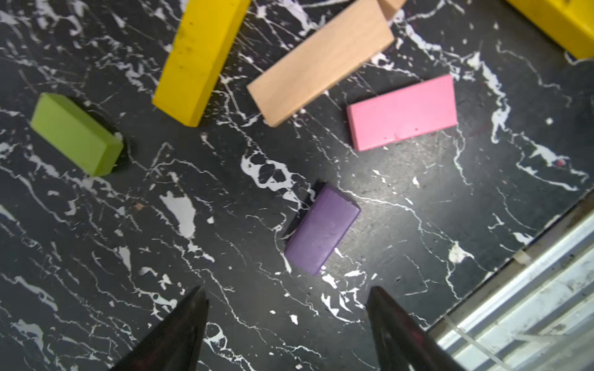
Measured across, the purple block at (x=321, y=229) comes to 1.2 inches.
The length of the purple block at (x=321, y=229) is about 2.4 inches.
Of the bench at (x=96, y=256) and the purple block at (x=321, y=229), the one sitting further away is the bench.
